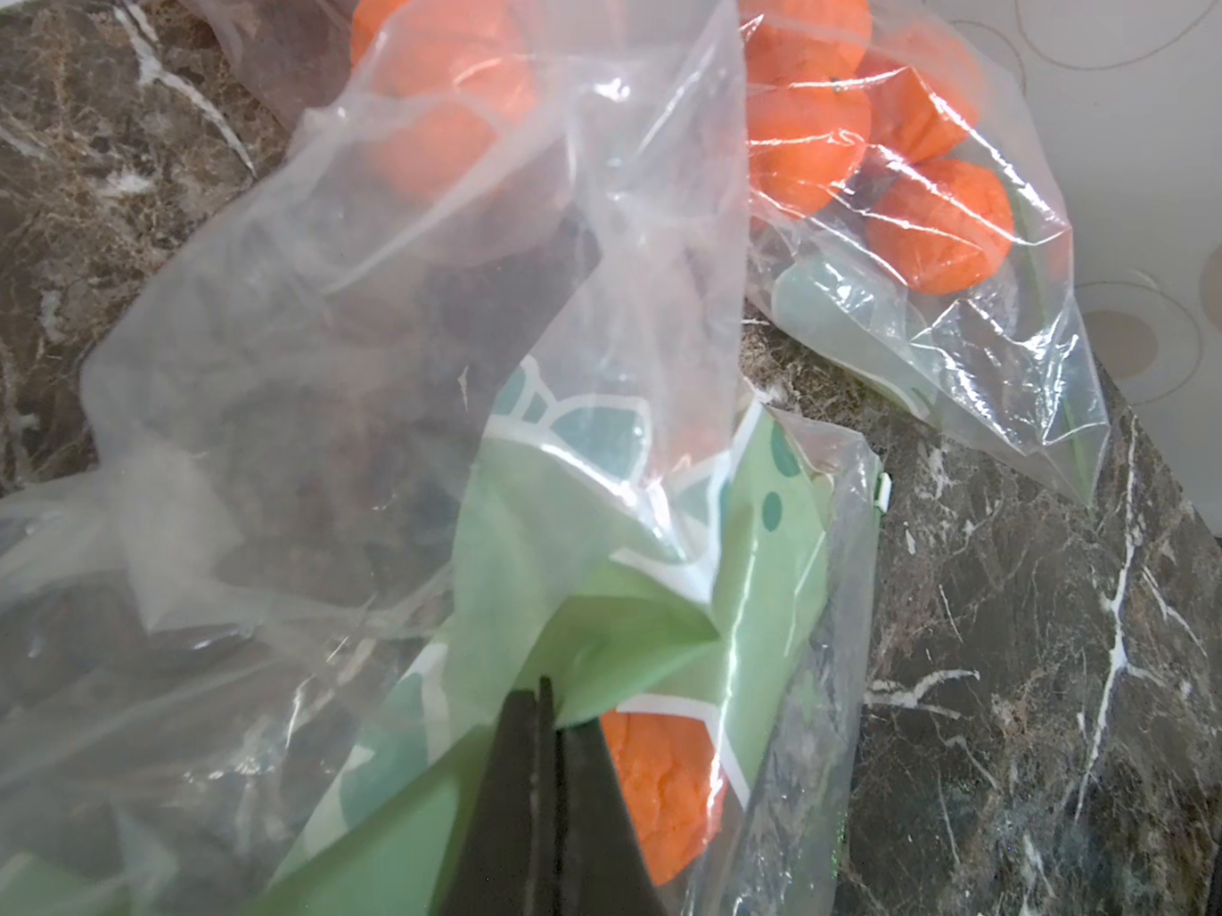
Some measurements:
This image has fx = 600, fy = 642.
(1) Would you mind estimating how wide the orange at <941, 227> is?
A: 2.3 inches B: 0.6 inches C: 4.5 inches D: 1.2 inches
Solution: A
